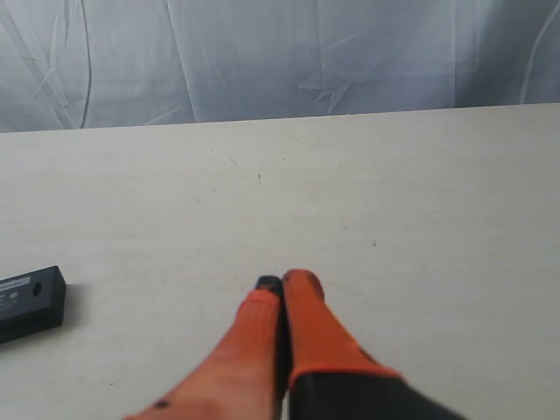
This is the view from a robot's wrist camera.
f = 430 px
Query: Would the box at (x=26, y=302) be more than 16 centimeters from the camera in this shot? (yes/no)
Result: yes
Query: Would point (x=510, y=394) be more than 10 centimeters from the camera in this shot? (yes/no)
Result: yes
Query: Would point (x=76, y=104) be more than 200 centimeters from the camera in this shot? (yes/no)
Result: no
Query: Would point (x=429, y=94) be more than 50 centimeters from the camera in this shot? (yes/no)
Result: yes
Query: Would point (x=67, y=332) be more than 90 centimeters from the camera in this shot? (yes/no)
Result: no
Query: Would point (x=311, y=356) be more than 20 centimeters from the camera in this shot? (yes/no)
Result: no
